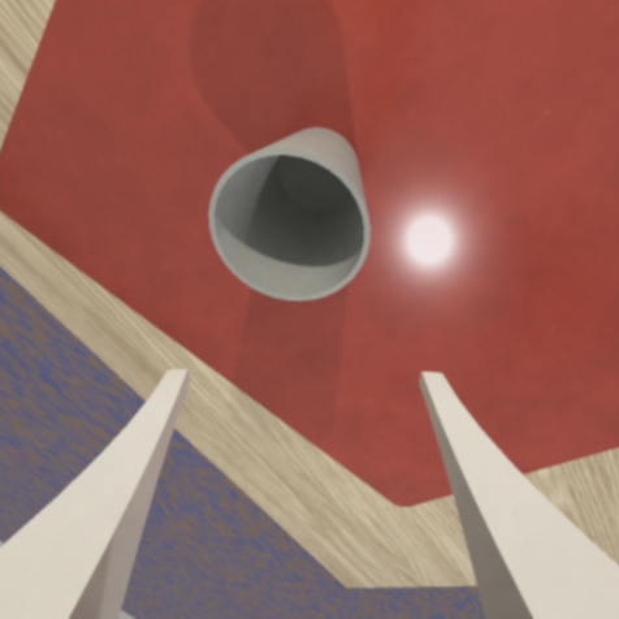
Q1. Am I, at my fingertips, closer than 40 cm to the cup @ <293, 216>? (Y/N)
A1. Y

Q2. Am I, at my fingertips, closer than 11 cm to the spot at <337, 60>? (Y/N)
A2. N

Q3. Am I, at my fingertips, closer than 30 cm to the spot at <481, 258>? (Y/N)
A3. Y

